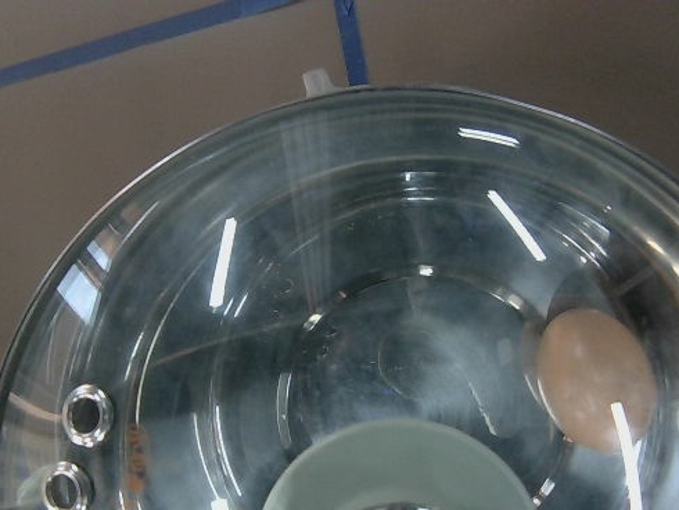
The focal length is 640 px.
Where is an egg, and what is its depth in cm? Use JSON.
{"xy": [596, 380], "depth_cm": 23.3}
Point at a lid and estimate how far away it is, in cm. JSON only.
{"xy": [457, 259], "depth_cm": 24.3}
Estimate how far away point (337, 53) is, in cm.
31.2
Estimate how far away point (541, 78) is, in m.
0.301
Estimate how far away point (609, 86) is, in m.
0.297
